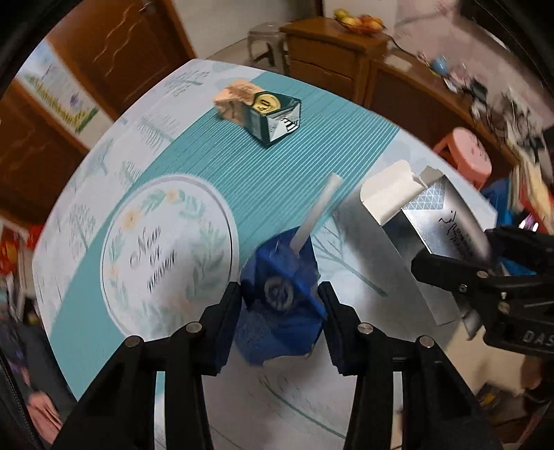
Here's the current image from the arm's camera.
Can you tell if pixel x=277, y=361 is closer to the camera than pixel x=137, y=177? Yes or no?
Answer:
yes
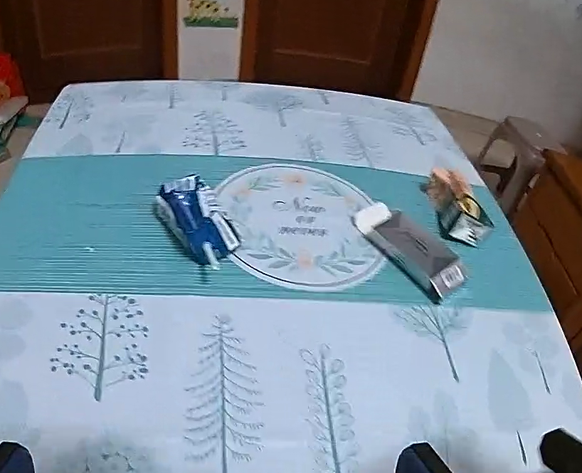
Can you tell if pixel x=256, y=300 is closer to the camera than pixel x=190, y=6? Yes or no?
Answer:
yes
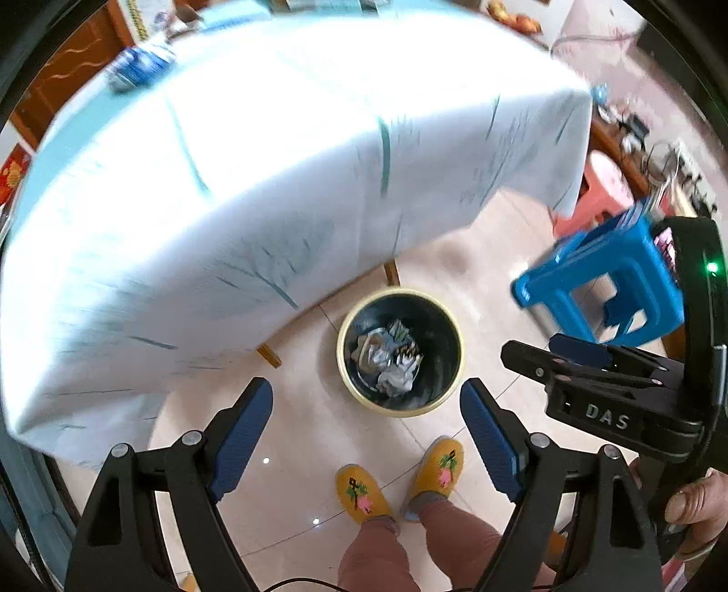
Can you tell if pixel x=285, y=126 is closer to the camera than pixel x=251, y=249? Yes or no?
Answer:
yes
